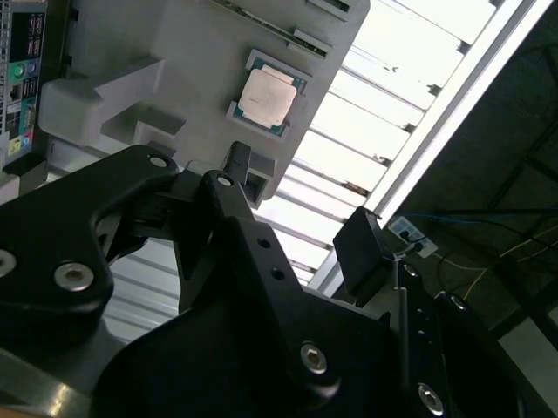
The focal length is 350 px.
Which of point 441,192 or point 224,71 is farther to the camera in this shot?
point 441,192

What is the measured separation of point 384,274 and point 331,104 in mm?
237

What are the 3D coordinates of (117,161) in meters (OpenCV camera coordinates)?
(-0.044, -0.013, 0.095)

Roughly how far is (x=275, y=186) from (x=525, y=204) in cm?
129.9

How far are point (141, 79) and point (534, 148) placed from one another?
135.0 cm

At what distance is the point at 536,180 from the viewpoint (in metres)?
1.23

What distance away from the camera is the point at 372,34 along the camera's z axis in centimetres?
29.3

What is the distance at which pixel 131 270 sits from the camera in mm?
430

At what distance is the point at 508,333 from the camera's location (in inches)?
62.54

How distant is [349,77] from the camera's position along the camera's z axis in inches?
12.26

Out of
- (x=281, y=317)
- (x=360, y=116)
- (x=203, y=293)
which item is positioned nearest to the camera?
(x=281, y=317)

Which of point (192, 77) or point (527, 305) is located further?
point (527, 305)

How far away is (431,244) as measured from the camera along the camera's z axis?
1359 millimetres

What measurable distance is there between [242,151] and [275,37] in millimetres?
190

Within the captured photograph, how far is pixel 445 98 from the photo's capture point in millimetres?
317

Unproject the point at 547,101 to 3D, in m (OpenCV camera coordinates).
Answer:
(0.874, -0.343, 1.103)

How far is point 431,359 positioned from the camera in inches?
3.04

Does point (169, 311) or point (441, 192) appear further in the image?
point (441, 192)

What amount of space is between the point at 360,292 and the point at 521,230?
151.6 cm

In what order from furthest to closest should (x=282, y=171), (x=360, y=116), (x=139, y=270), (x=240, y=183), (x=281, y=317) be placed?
(x=139, y=270) → (x=282, y=171) → (x=360, y=116) → (x=240, y=183) → (x=281, y=317)

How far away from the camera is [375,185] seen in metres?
0.36

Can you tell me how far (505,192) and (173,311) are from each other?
1.28 meters

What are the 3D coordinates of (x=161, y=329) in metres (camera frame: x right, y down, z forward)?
(-0.022, 0.023, 0.064)
